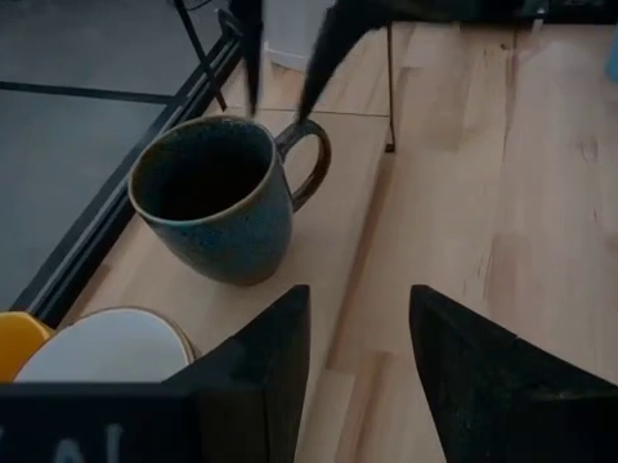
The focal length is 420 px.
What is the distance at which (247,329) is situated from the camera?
79mm

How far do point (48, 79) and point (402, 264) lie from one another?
2.908 metres

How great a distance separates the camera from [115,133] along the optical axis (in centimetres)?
214.2

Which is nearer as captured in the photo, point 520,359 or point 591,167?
point 520,359

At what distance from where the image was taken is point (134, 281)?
0.375m

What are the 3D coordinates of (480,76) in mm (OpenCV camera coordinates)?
(223, -201, 528)

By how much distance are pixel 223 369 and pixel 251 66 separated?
22.1 cm

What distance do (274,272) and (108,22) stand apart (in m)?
3.259

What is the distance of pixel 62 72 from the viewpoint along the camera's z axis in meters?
2.603

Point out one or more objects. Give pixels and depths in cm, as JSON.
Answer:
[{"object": "dark brown mug", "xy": [216, 193], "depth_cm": 33.3}]

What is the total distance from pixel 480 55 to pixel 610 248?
1.059 ft

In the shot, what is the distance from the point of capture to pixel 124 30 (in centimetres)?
281.0

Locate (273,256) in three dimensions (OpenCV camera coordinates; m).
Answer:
(-0.026, 0.019, 0.317)

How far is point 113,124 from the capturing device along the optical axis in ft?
7.209

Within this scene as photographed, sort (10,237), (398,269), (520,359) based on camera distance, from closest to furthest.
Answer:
(520,359)
(398,269)
(10,237)

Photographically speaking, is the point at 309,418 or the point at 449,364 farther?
the point at 309,418

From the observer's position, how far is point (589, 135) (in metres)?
0.440

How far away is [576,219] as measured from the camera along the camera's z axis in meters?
0.382
